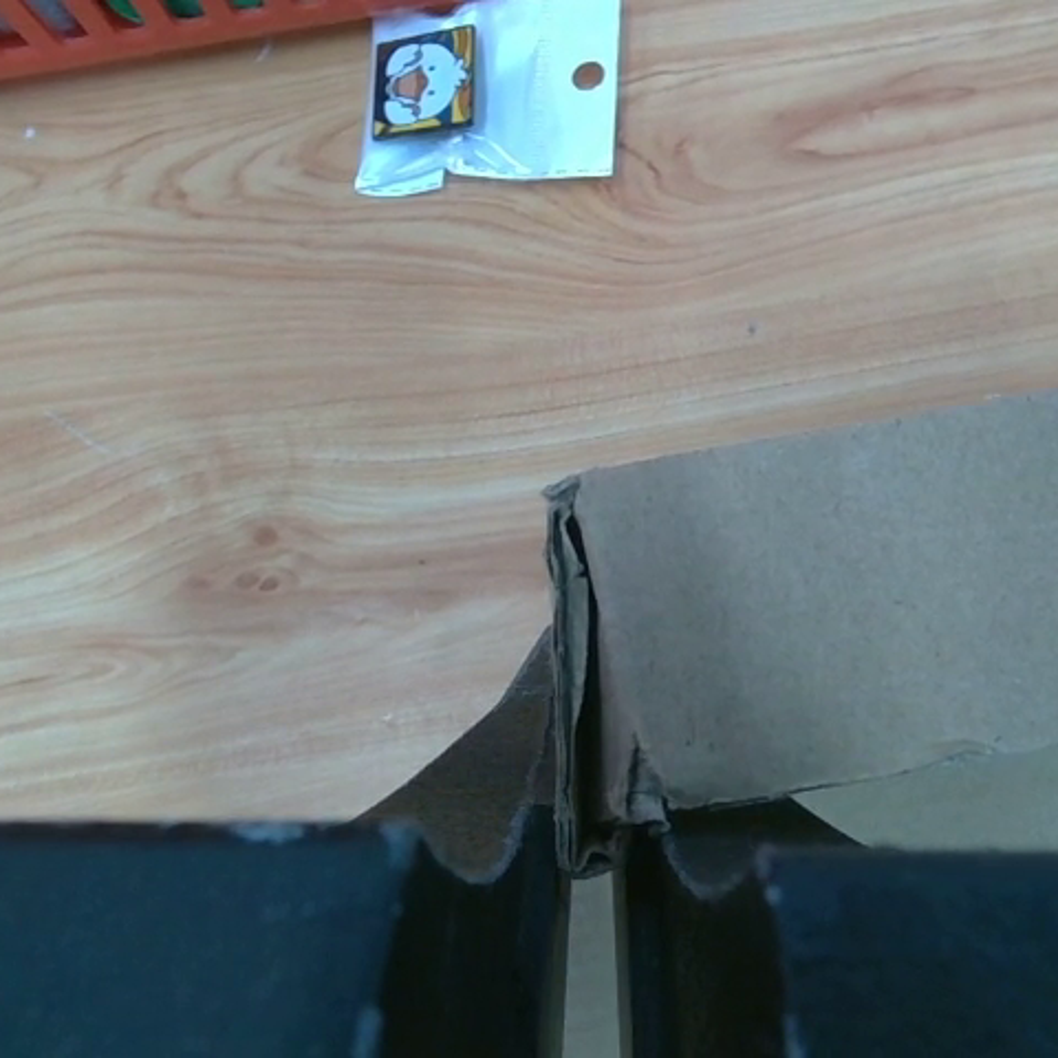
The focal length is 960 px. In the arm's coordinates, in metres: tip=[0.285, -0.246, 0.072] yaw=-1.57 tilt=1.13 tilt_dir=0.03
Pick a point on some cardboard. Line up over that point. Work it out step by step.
Cardboard: at (1037, 571)
Where the gripper would land: (594, 649)
Gap right in the picture ≈ 0.039 m
Gap up in the picture ≈ -0.003 m
Picture right, in the arm's axes = (cos(yaw), sin(yaw)) = (cos(-1.57), sin(-1.57)) = (0.001, -1.000)
Picture up, in the arm's axes = (-sin(yaw), cos(yaw)) = (1.000, 0.001)
Move = gap right × picture right + gap up × picture up = 0.039 × (0.001, -1.000) + (-0.003) × (1.000, 0.001) = (-0.003, -0.039) m
Target = tip + move = (0.285, -0.246) + (-0.003, -0.039) = (0.282, -0.285) m
Length of the move = √((-0.003)² + (-0.039)²) = 0.039 m
Already lined up (within 0.02 m)? 0.039 ≥ 0.02, so no
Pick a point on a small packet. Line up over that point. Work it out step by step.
Small packet: at (492, 104)
Where the gripper would land: (594, 649)
Gap right in the picture ≈ -0.030 m
Gap up in the picture ≈ 0.139 m
Picture right, in the arm's axes = (cos(yaw), sin(yaw)) = (cos(-1.57), sin(-1.57)) = (0.001, -1.000)
Picture up, in the arm's axes = (-sin(yaw), cos(yaw)) = (1.000, 0.001)
Move = gap right × picture right + gap up × picture up = -0.030 × (0.001, -1.000) + 0.139 × (1.000, 0.001) = (0.139, 0.030) m
Target = tip + move = (0.285, -0.246) + (0.139, 0.030) = (0.424, -0.216) m
Length of the move = √(0.139² + 0.030²) = 0.142 m
Already lined up (within 0.02 m)? 0.142 ≥ 0.02, so no
